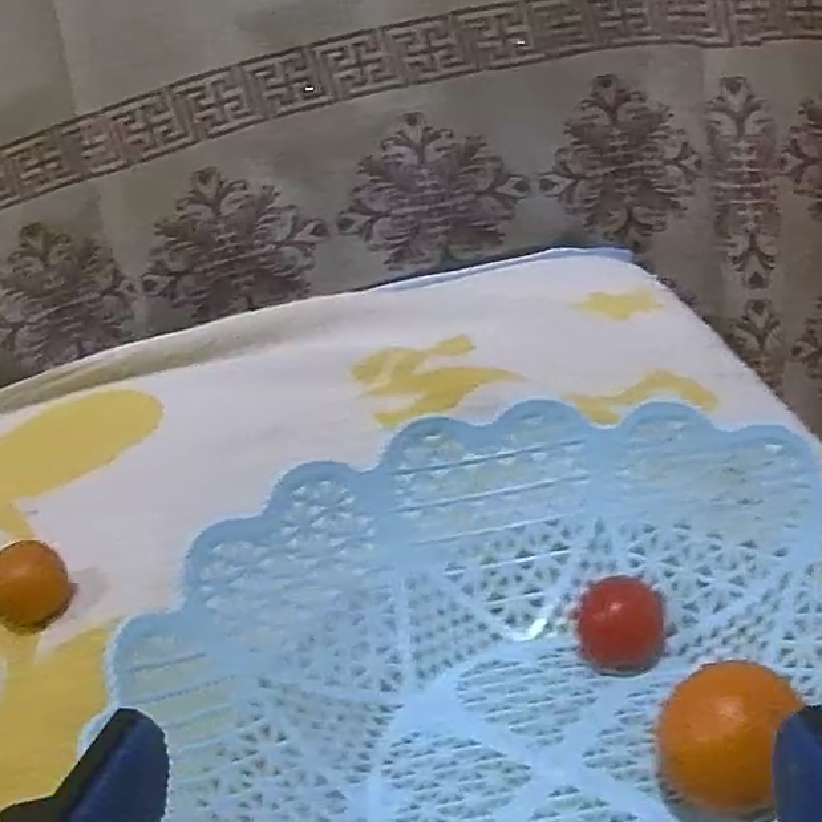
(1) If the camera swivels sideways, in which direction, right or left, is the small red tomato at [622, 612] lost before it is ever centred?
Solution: Left.
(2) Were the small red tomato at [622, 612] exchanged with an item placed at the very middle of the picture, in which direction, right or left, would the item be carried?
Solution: Right.
